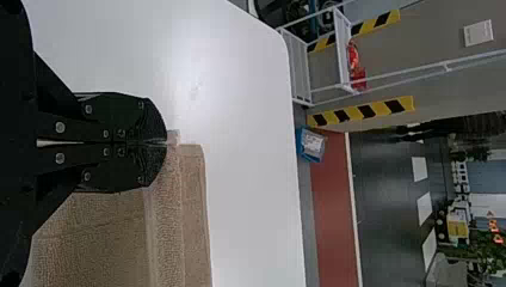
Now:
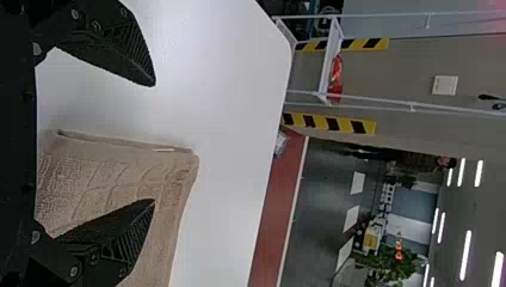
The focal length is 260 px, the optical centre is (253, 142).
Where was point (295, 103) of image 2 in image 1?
[322, 102]
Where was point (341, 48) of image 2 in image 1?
[352, 35]
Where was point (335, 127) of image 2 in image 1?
[371, 113]
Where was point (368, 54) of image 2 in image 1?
[382, 31]
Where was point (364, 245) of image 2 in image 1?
[451, 235]
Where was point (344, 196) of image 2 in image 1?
[408, 187]
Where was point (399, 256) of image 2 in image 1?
[498, 239]
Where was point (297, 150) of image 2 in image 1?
[340, 149]
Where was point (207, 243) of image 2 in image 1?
[246, 236]
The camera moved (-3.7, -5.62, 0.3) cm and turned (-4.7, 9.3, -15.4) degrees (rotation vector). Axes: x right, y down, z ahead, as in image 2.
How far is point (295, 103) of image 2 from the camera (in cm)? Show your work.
Same point in image 1: (322, 102)
Lens distortion: small
Corrected for the turn = (322, 102) rotated by (4.7, -9.3, 15.4) degrees = (290, 96)
Parallax in y = 96 − 103 = -7 px, too small to triangulate
Depth ≈ 210.9 cm
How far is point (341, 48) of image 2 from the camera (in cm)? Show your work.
Same point in image 1: (352, 35)
Lens distortion: small
Corrected for the turn = (352, 35) rotated by (4.7, -9.3, 15.4) degrees = (336, 41)
Parallax in y = 41 − 48 = -7 px, too small to triangulate
Depth ≈ 200.2 cm
